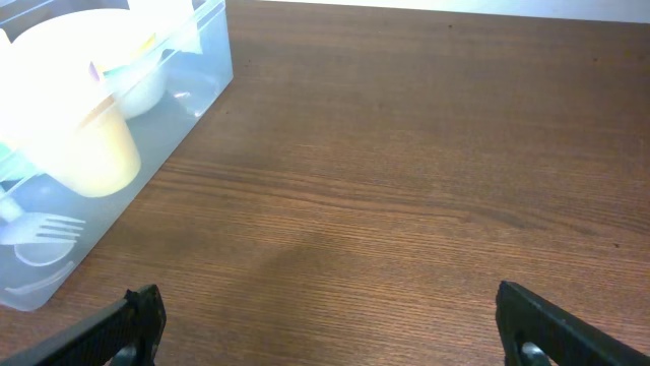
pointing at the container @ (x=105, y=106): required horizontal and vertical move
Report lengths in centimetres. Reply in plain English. 14.6 cm to the left and 2.6 cm up, then it's aligned.
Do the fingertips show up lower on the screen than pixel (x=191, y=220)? Yes.
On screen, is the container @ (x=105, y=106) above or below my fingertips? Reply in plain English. The container @ (x=105, y=106) appears above the fingertips in the camera image.
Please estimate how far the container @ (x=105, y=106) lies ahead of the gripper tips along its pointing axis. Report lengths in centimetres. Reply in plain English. The container @ (x=105, y=106): 14.7 cm.
